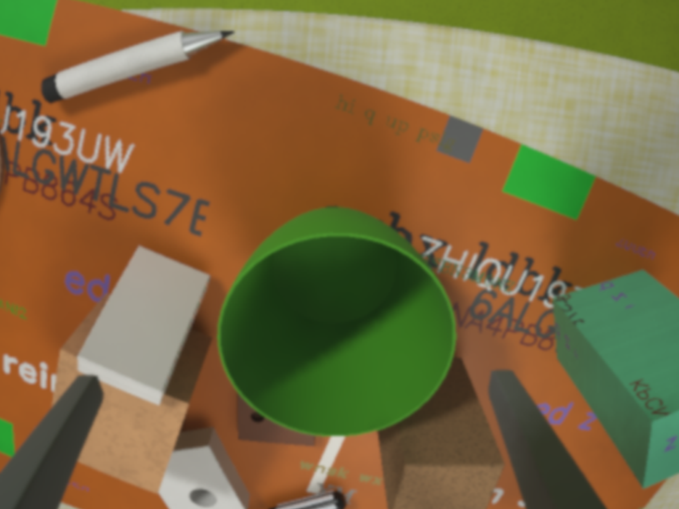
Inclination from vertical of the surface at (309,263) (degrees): 90
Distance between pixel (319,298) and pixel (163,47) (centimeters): 15
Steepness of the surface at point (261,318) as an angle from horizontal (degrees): 77
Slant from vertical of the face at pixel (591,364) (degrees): 0
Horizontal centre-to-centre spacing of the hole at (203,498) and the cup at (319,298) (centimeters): 18
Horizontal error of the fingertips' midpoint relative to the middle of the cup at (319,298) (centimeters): 5
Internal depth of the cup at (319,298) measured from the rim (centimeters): 8
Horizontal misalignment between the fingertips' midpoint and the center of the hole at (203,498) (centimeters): 22
